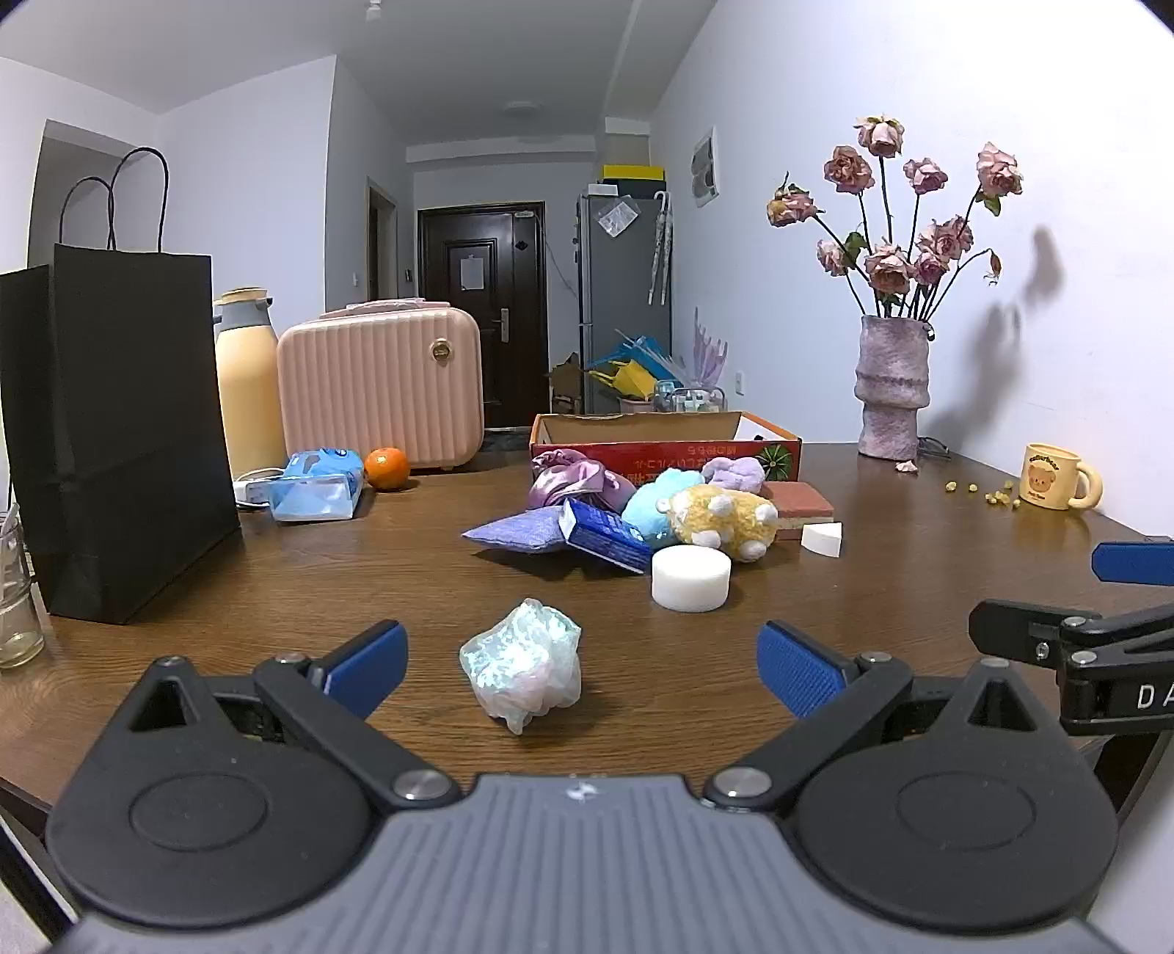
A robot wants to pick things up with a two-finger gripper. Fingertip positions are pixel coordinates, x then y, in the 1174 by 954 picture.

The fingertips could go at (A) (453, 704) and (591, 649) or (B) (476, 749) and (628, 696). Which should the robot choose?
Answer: A

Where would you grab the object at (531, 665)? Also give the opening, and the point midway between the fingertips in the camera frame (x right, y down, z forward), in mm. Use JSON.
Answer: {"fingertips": [[454, 665], [594, 670]], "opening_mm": 75, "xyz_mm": [-32, 94, 277]}

